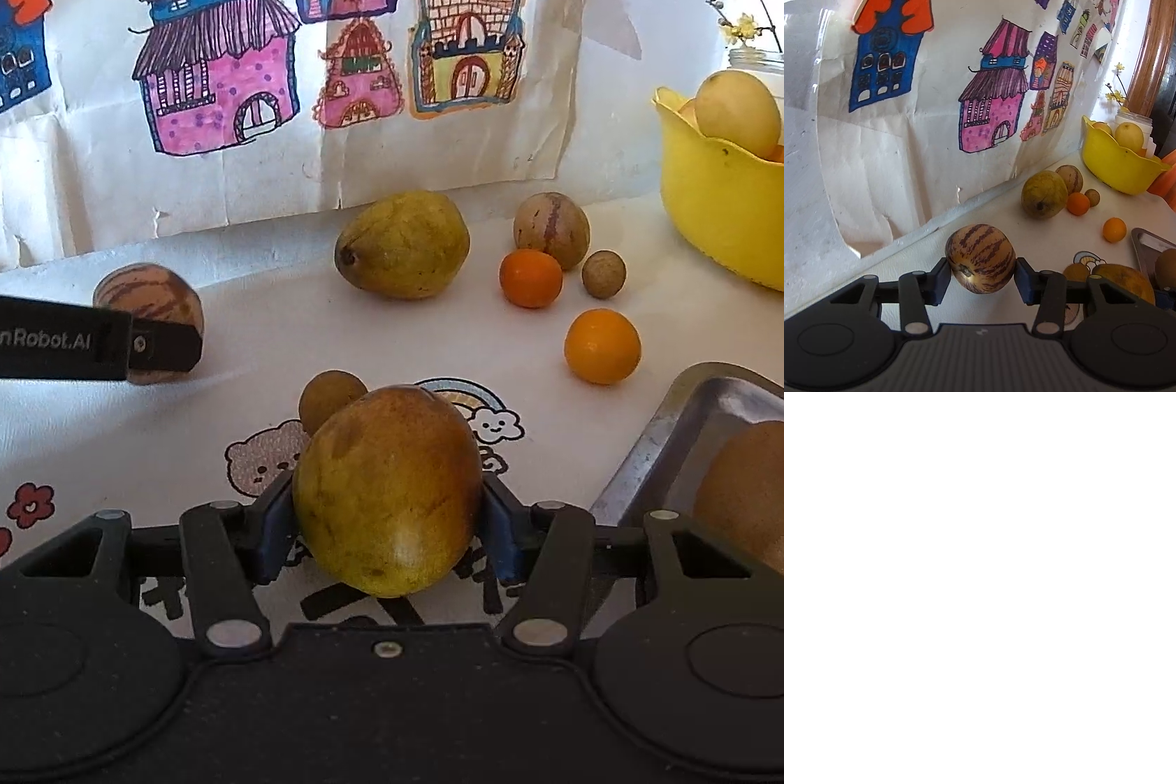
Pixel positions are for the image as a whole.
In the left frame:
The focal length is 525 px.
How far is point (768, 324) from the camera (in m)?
0.270
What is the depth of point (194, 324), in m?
0.203
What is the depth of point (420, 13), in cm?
23.7
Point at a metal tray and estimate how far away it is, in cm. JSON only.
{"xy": [684, 428], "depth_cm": 19.3}
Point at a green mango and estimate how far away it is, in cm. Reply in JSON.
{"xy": [404, 254], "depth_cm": 24.2}
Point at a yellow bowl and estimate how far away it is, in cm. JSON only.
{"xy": [752, 232], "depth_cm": 26.8}
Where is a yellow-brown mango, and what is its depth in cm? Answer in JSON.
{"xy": [388, 498], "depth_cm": 11.0}
